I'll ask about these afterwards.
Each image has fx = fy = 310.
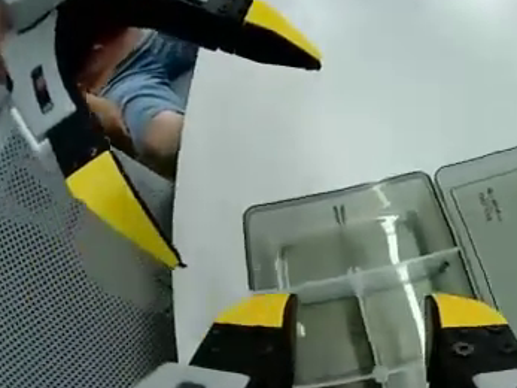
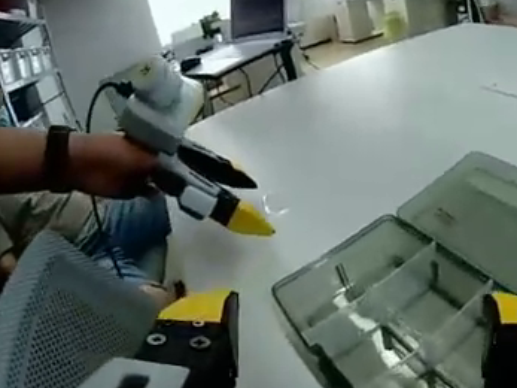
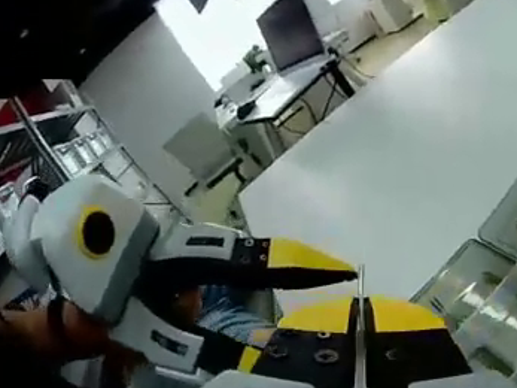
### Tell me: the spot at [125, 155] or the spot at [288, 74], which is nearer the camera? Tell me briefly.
The spot at [288, 74] is nearer the lens.

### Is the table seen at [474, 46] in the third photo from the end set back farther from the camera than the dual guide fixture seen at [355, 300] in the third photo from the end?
yes

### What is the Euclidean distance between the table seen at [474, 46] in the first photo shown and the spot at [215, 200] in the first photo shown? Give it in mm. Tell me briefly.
About 328 mm.

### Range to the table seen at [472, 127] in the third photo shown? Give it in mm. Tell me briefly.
I'd estimate 359 mm.

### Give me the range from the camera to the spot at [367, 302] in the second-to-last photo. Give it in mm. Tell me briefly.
It's about 191 mm away.

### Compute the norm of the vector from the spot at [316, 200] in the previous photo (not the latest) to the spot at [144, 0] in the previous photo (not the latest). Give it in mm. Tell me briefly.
About 4508 mm, straight-line.

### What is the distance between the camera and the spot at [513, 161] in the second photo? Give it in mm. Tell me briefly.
280 mm or so.

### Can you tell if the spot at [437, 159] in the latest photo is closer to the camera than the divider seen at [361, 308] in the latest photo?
no

